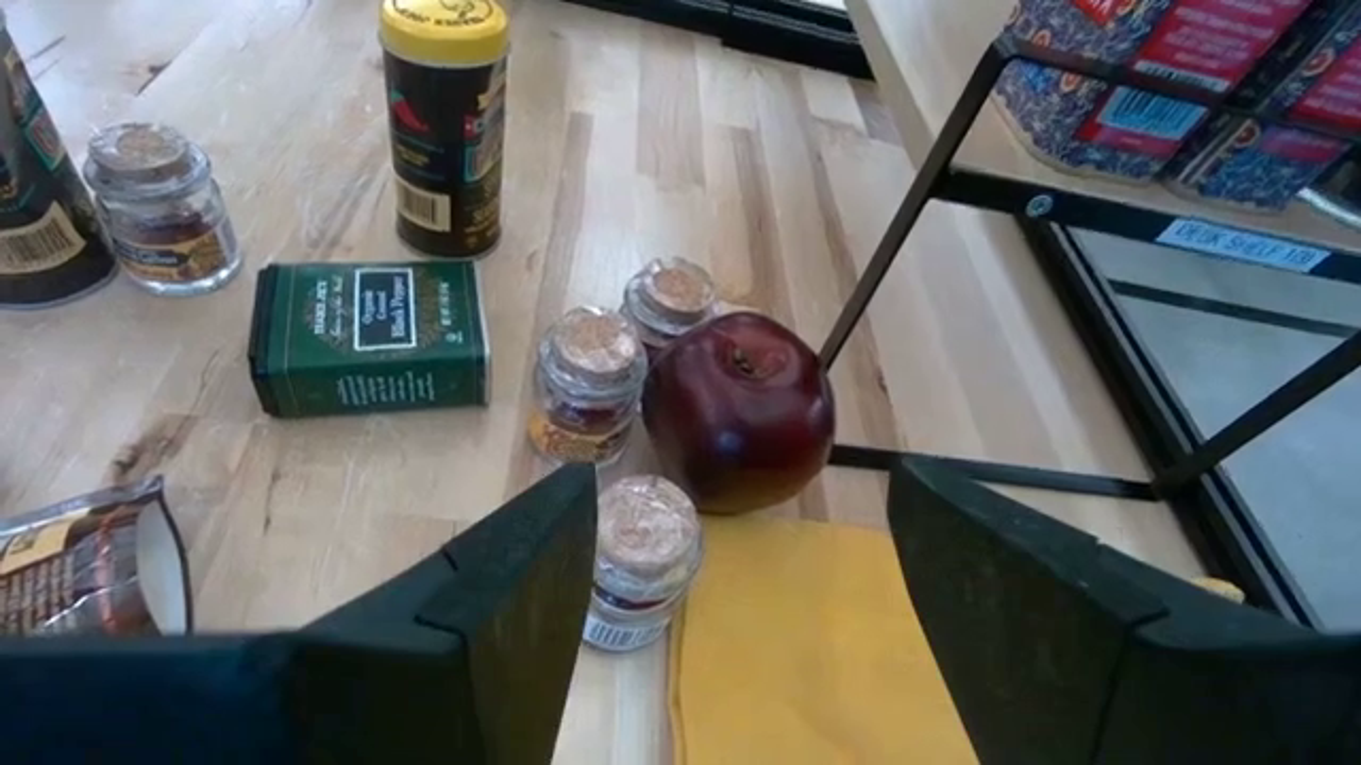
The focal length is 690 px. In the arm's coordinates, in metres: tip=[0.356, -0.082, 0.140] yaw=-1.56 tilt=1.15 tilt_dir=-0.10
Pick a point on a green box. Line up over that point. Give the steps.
Green box: at (366, 328)
Where the gripper would land: (600, 759)
Offset right in the picture: about -0.104 m
Offset up in the picture: about 0.127 m
Picture right, in the arm's axes = (cos(yaw), sin(yaw)) = (cos(-1.56), sin(-1.56)) = (0.011, -1.000)
Picture up, in the arm's axes = (-sin(yaw), cos(yaw)) = (1.000, 0.011)
Move = offset right * picture right + offset up * picture up = -0.104 * (0.011, -1.000) + 0.127 * (1.000, 0.011) = (0.126, 0.105) m
Target = tip + move = (0.356, -0.082) + (0.126, 0.105) = (0.482, 0.023) m
Distance to move = sqrt(0.126^2 + 0.105^2) = 0.164 m
Lined up before moving (within 0.02 m)? 0.164 >= 0.02, so no
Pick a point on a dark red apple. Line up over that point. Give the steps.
Dark red apple: at (738, 411)
Where the gripper would land: (600, 759)
Offset right in the picture: about 0.027 m
Offset up in the picture: about 0.086 m
Picture right, in the arm's axes = (cos(yaw), sin(yaw)) = (cos(-1.56), sin(-1.56)) = (0.011, -1.000)
Picture up, in the arm's axes = (-sin(yaw), cos(yaw)) = (1.000, 0.011)
Move = offset right * picture right + offset up * picture up = 0.027 * (0.011, -1.000) + 0.086 * (1.000, 0.011) = (0.086, -0.026) m
Target = tip + move = (0.356, -0.082) + (0.086, -0.026) = (0.442, -0.108) m
Distance to move = sqrt(0.086^2 + (-0.026)^2) = 0.090 m
Lined up before moving (within 0.02 m)? 0.090 >= 0.02, so no
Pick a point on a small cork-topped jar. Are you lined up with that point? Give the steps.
Small cork-topped jar: at (592, 360)
Where the gripper would land: (600, 759)
Offset right in the picture: about -0.022 m
Offset up in the picture: about 0.105 m
Picture right, in the arm's axes = (cos(yaw), sin(yaw)) = (cos(-1.56), sin(-1.56)) = (0.011, -1.000)
Picture up, in the arm's axes = (-sin(yaw), cos(yaw)) = (1.000, 0.011)
Move = offset right * picture right + offset up * picture up = -0.022 * (0.011, -1.000) + 0.105 * (1.000, 0.011) = (0.105, 0.023) m
Target = tip + move = (0.356, -0.082) + (0.105, 0.023) = (0.461, -0.059) m
Distance to move = sqrt(0.105^2 + 0.023^2) = 0.107 m
Lined up (within 0.02 m)? 0.107 >= 0.02, so no
